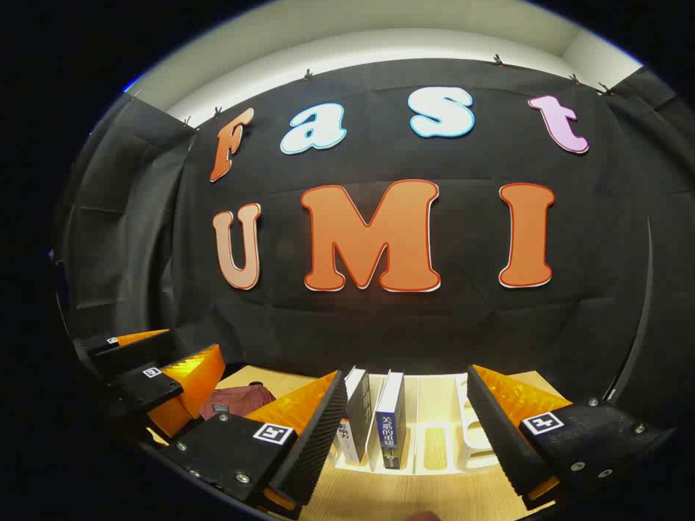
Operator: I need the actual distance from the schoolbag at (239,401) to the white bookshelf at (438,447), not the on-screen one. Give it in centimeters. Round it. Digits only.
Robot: 50
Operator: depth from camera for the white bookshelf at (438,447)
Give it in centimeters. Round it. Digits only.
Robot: 34
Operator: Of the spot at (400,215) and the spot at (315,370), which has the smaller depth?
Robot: spot at (400,215)
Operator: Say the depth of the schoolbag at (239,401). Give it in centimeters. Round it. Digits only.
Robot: 47
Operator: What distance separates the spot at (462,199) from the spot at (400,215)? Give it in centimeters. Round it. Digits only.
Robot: 16
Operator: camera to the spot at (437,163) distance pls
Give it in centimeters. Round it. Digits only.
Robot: 52
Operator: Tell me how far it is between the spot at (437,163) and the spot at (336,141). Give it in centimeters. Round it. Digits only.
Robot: 29
